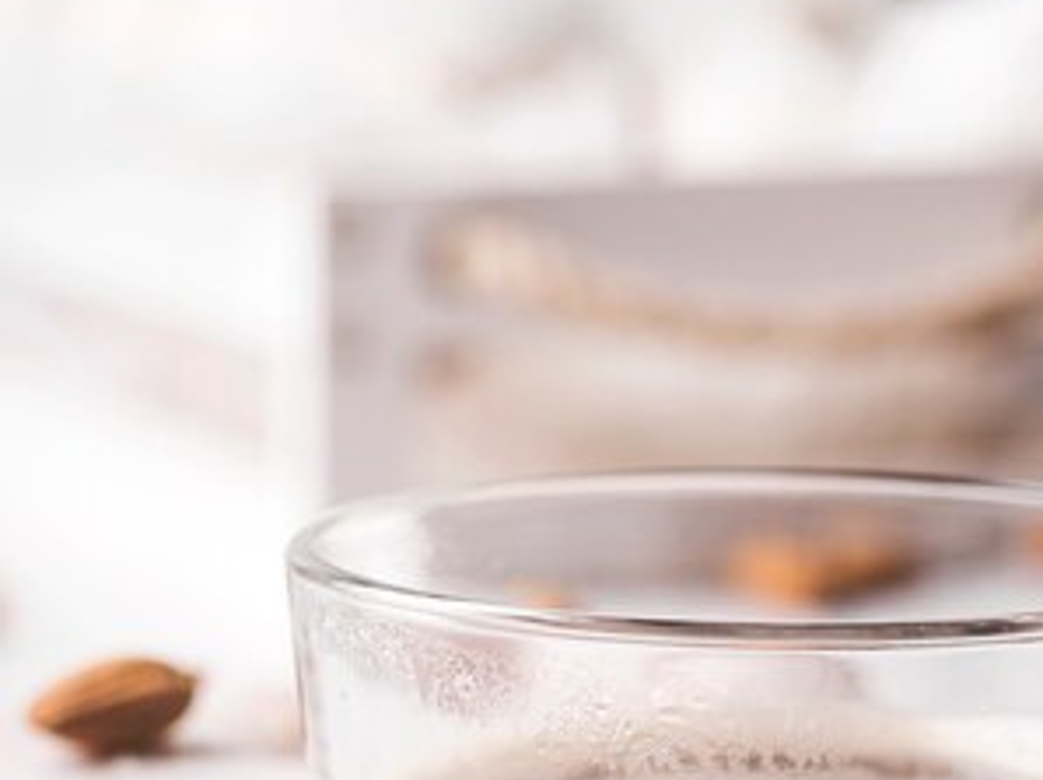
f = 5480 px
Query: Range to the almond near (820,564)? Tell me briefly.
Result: The almond near (820,564) sits about 63.4 cm away.
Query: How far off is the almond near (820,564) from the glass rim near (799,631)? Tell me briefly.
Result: They're about 13.4 cm apart.
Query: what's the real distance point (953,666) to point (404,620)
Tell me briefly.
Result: Around 5.4 cm.
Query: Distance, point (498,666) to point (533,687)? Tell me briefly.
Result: Close to 0.4 cm.
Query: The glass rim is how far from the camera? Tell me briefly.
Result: Maybe 50.1 cm.
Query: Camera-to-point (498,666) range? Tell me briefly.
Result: 51.5 cm.
